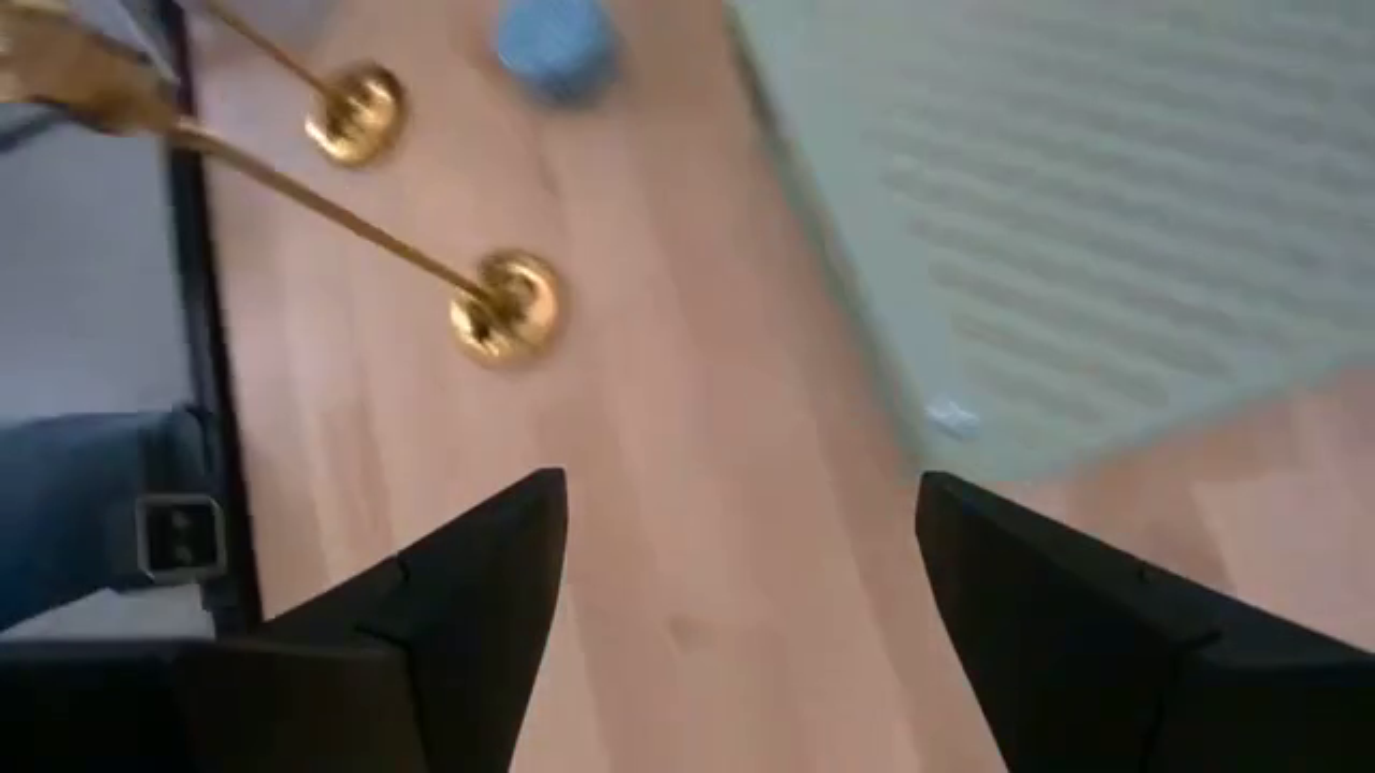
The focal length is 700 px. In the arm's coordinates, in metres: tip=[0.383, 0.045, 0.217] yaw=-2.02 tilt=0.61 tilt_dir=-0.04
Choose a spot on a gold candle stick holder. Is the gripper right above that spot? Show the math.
Gold candle stick holder: pixel (74, 71)
Spot straight below the gripper: (840, 515)
Error right in the picture ≈ -0.154 m
Error up in the picture ≈ 0.098 m
Picture right, in the arm's axes = (cos(yaw), sin(yaw)) = (cos(-2.02), sin(-2.02)) = (-0.434, -0.901)
Picture up, in the arm's axes = (-sin(yaw), cos(yaw)) = (0.901, -0.434)
Move = error right × picture right + error up × picture up = -0.154 × (-0.434, -0.901) + 0.098 × (0.901, -0.434) = (0.155, 0.096) m
Goal = tip + move = (0.383, 0.045) + (0.155, 0.096) = (0.538, 0.141) m
Distance to move = √(0.155² + 0.096²) = 0.182 m
Lined up (within 0.02 m)? 0.182 ≥ 0.02, so no
